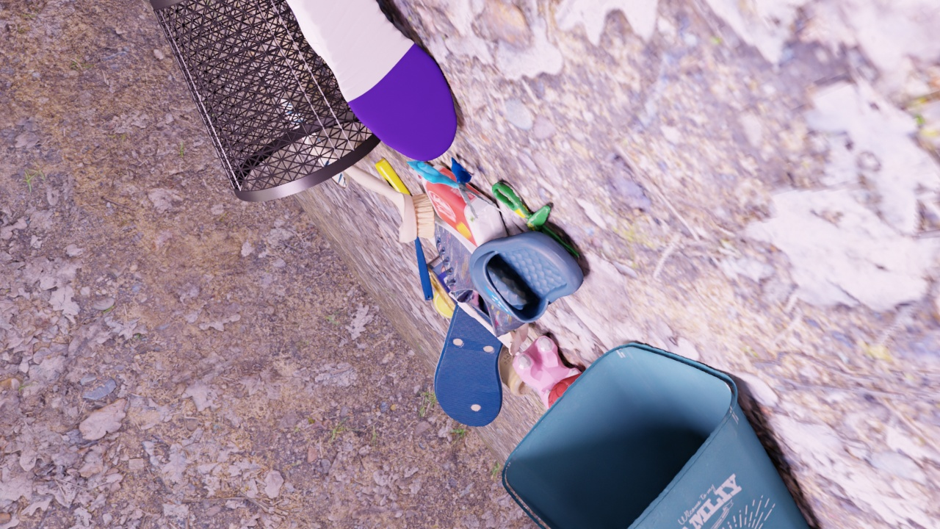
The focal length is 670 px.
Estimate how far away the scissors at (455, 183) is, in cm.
71.0
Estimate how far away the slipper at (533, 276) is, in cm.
72.6
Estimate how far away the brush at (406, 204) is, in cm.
92.4
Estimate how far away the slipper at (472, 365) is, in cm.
108.7
